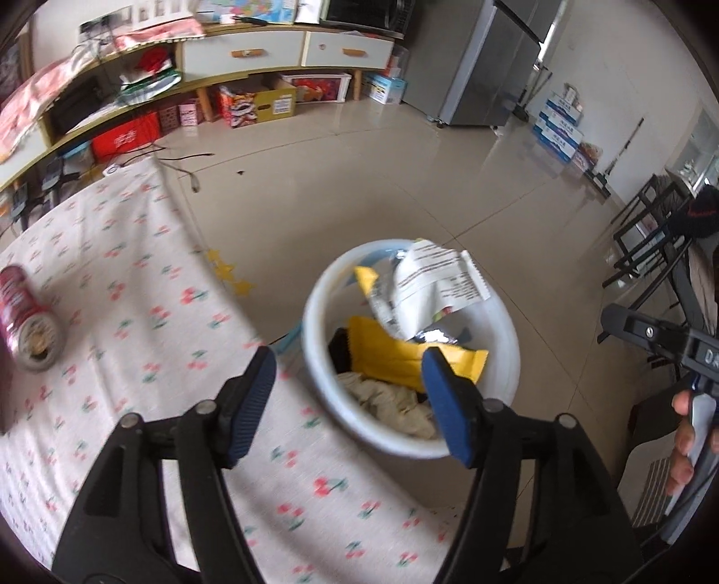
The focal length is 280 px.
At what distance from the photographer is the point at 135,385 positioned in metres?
0.126

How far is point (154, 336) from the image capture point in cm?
14.8

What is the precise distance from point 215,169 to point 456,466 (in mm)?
967

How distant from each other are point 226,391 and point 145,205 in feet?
0.762

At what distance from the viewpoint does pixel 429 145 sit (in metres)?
1.064

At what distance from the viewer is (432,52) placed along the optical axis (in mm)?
969

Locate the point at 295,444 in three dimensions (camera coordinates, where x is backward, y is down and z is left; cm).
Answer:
(-13.7, 9.3, 3.0)

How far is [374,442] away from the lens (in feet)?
0.494

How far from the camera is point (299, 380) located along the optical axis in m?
0.167

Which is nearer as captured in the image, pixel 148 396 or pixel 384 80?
pixel 148 396

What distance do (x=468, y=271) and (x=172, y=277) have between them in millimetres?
260

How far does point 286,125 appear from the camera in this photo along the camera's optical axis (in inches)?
36.39

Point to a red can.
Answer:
(27,318)

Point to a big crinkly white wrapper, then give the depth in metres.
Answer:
[443, 274], 0.236 metres

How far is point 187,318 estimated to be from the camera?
163mm

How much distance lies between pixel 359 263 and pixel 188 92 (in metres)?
1.078

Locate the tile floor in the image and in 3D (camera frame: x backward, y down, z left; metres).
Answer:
[404, 179], at (-0.851, -0.337, -0.186)

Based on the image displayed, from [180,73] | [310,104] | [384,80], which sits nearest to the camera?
[180,73]

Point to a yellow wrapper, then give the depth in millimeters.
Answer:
(395,356), 230 millimeters

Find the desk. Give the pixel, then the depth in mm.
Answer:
(134,278), 165 mm

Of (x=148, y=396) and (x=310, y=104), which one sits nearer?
(x=148, y=396)

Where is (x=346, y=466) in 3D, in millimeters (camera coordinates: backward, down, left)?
(-135, 107, 1)

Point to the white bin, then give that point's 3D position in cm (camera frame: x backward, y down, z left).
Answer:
[503, 333], at (-22.6, 4.7, -14.5)
